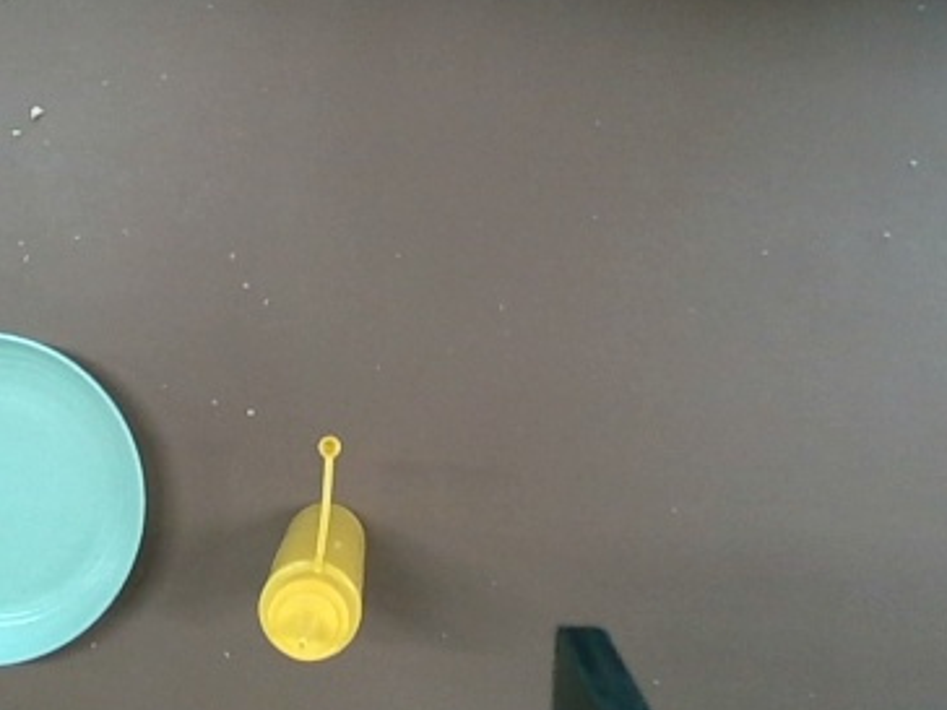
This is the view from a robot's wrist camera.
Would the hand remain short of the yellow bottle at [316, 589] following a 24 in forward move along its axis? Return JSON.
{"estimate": false}

